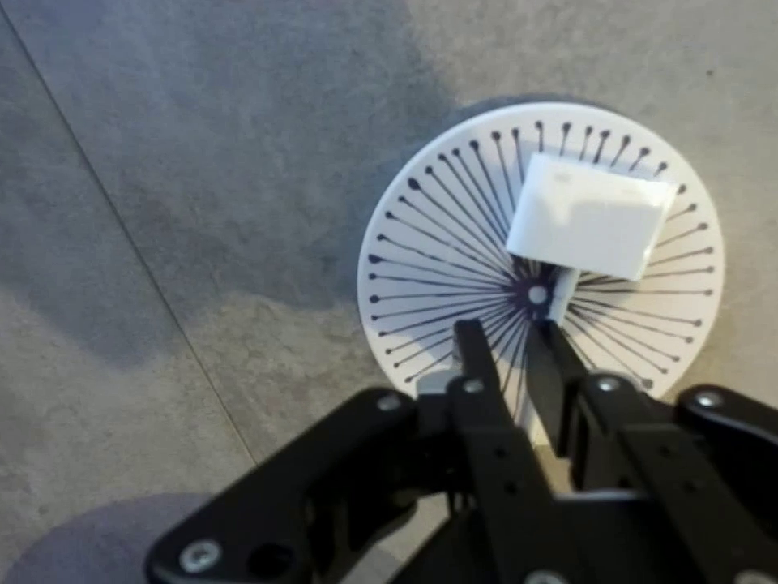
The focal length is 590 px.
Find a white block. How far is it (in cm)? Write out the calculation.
Pixel: (590, 216)
Opposite edges: (518, 202), (658, 234)
Size in pixels = sqrt((658 - 518)^2 + (234 - 202)^2) = 144 px
Real size ≈ 3.7 cm
Depth = focal length * real size / size in pixels = 590 * 3.7 / 144 = 15.2 cm
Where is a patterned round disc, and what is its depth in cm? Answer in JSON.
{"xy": [442, 276], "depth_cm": 16.8}
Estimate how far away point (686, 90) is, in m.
0.16
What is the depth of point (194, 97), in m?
0.16
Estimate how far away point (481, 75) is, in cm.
15.7
